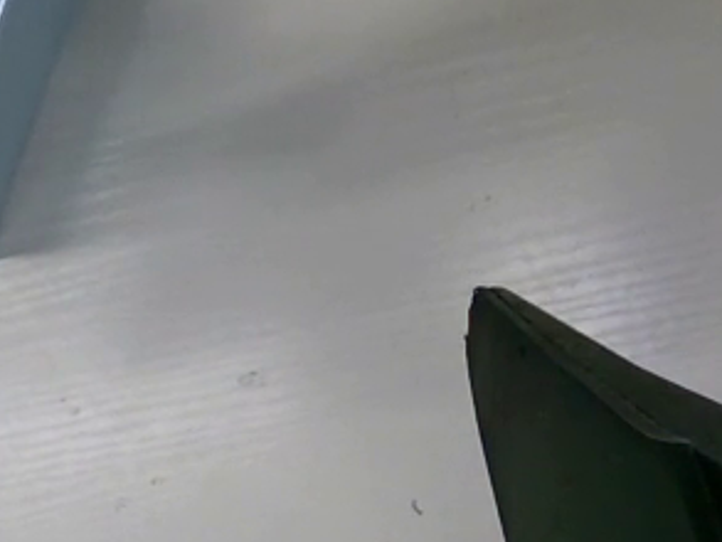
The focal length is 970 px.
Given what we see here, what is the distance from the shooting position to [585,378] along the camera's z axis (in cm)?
10.9

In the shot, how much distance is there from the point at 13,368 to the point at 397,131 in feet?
0.375

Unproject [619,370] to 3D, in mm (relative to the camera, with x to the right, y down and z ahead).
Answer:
(28, 11, 112)

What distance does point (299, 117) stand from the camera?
229 millimetres

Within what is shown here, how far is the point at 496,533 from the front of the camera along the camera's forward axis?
0.881 ft

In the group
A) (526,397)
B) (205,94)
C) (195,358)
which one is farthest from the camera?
(195,358)

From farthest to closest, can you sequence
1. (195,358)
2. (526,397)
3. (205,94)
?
(195,358) → (205,94) → (526,397)

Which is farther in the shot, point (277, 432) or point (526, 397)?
point (277, 432)

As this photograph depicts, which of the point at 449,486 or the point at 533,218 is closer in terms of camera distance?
the point at 533,218

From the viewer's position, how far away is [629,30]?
23.0 centimetres

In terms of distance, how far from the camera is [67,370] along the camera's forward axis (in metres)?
0.244

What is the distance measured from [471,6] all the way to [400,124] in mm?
32

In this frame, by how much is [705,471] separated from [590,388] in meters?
0.022

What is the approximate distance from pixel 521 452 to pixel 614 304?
5.07 inches

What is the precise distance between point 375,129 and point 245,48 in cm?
3.7

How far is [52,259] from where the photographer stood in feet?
0.768

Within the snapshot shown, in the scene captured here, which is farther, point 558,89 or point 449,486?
point 449,486

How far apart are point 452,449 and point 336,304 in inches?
1.96

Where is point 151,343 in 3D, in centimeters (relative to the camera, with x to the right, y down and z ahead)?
(-5.3, 1.8, 24.3)

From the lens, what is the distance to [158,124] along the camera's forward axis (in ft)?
0.742

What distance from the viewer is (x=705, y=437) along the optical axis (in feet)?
0.308

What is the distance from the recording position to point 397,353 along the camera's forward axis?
25.0 cm

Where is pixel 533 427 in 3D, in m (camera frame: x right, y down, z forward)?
(0.020, 0.019, 0.124)
